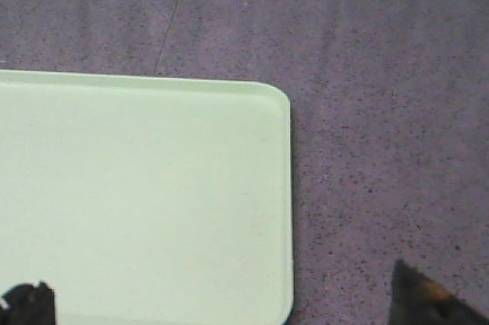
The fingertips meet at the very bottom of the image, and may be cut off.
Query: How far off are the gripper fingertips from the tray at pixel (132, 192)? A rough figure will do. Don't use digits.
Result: two hundred eighty-nine millimetres
